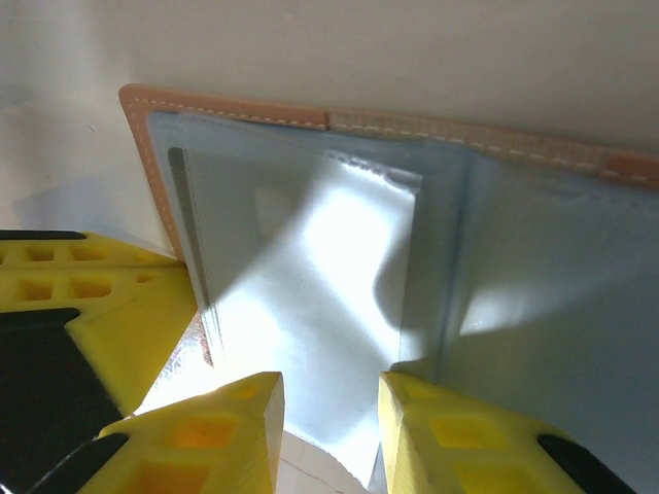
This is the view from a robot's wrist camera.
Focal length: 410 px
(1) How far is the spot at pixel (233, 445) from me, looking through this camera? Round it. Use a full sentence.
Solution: The estimated depth of the spot at pixel (233, 445) from the camera is 6 cm.
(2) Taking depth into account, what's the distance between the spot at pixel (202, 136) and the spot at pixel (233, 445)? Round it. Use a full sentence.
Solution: The straight-line distance between the spot at pixel (202, 136) and the spot at pixel (233, 445) is 6 cm.
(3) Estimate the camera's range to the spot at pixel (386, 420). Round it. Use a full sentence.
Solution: The spot at pixel (386, 420) has a depth from the camera of 8 cm.
